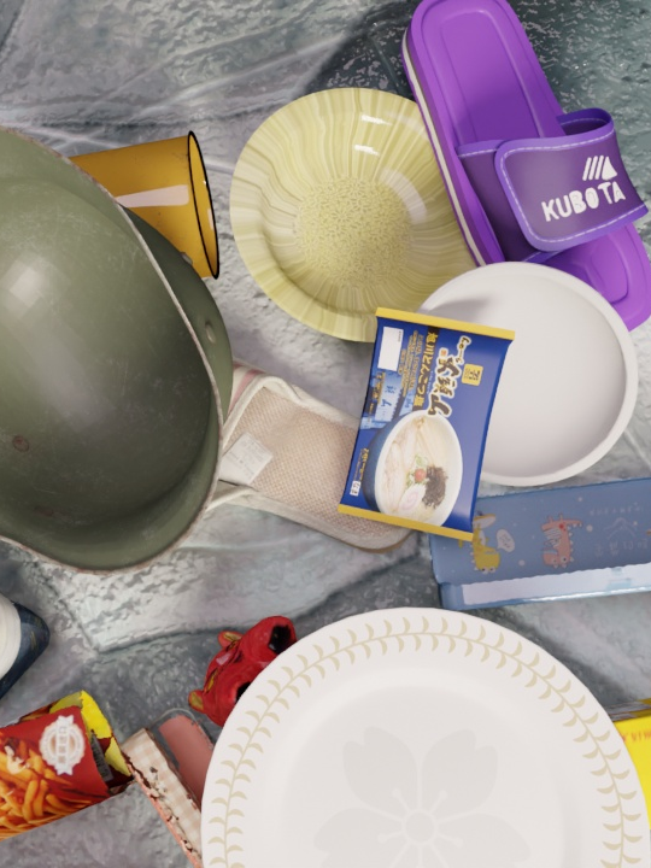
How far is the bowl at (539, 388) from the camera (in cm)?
71.9
